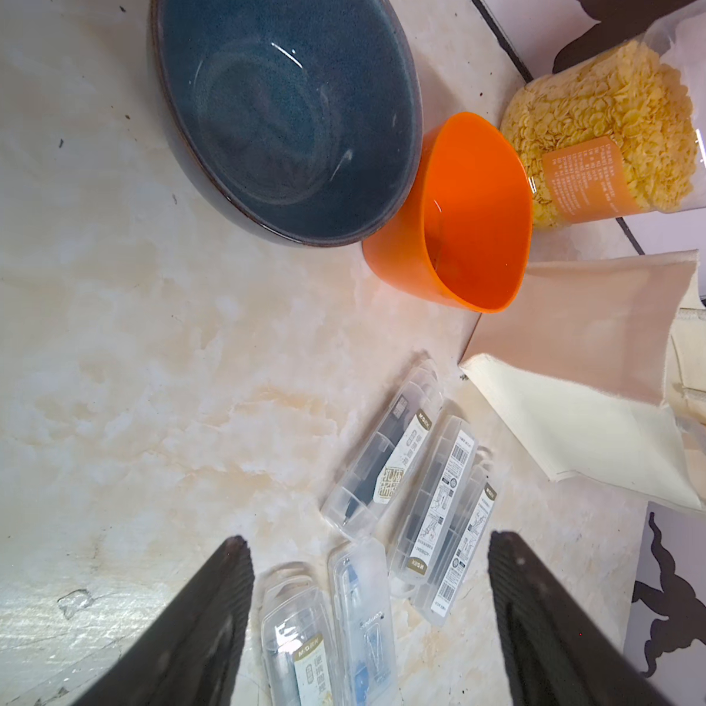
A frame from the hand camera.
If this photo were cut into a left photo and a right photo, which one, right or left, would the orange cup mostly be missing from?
Left
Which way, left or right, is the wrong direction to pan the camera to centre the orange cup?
Left
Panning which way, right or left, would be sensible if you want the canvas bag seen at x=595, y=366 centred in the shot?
Right
